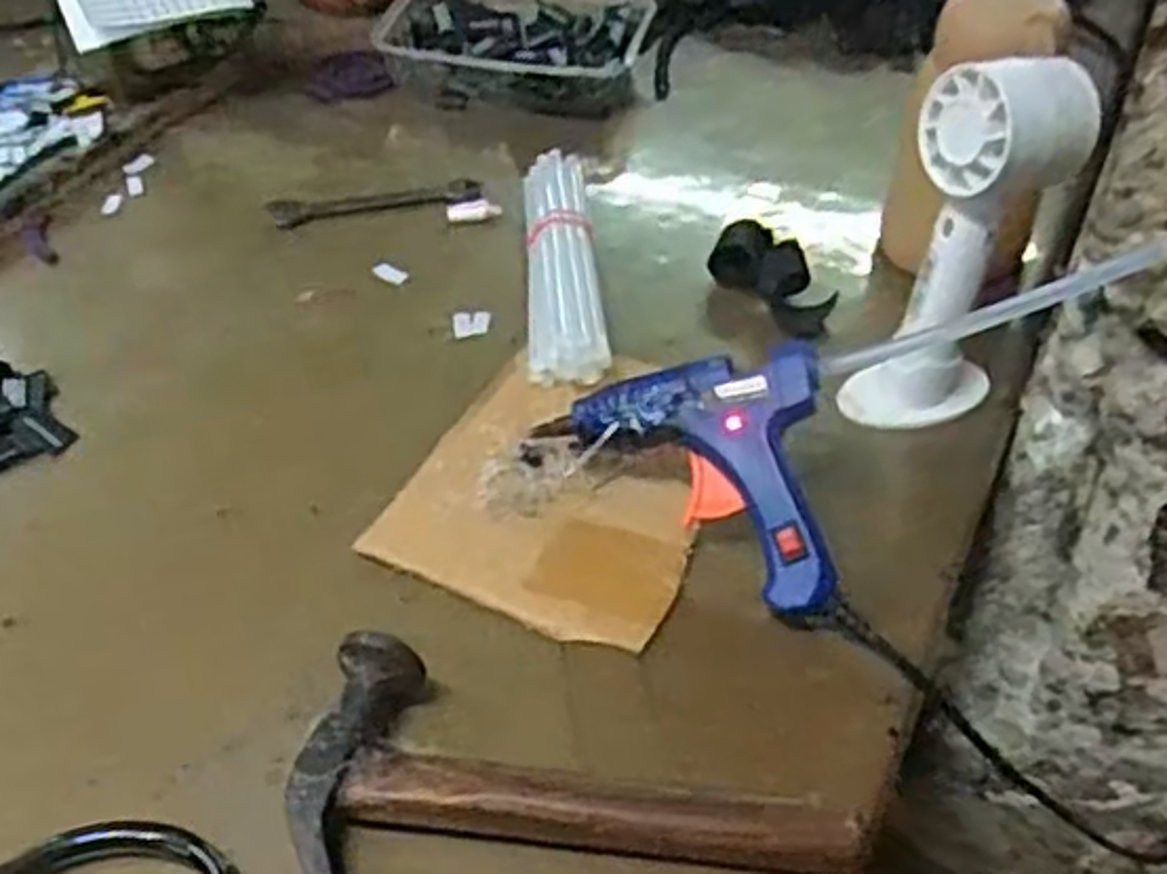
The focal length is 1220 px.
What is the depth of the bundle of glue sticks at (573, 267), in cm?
63.0
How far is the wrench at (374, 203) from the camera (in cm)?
70.6
